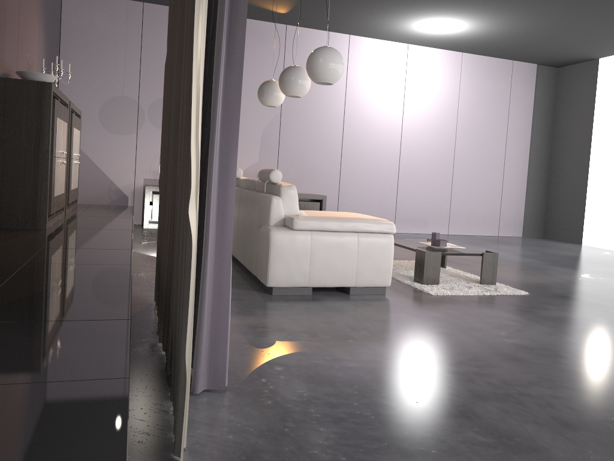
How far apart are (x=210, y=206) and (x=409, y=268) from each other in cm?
351

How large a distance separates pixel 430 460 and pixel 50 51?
6214mm

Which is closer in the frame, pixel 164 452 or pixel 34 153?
pixel 164 452

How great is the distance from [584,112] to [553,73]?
0.99m

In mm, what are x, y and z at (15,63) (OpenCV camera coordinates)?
(-2462, -1185, 4492)

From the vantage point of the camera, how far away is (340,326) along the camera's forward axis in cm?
296

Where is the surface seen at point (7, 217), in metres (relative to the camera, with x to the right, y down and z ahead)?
(-2.16, 0.10, 3.82)

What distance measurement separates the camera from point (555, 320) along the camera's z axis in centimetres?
342

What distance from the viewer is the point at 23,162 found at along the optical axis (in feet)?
12.6

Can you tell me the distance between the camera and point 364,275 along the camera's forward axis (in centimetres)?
376

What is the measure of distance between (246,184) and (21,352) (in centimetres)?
355

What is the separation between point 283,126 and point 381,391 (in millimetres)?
6104

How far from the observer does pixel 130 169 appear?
7.23m

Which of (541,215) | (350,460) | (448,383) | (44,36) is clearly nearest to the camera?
(350,460)

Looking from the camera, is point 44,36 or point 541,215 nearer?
point 44,36

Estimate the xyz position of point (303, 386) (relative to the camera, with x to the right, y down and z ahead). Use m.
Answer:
(-0.02, 0.71, 2.08)

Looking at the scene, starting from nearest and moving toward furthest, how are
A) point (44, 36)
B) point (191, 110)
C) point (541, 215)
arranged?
point (191, 110) < point (44, 36) < point (541, 215)

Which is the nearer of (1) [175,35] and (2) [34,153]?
(1) [175,35]

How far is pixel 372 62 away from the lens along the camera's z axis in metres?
8.21

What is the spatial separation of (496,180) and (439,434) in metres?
7.93

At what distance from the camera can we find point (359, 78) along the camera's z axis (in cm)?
817

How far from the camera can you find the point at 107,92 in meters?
7.07

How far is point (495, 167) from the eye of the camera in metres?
9.04
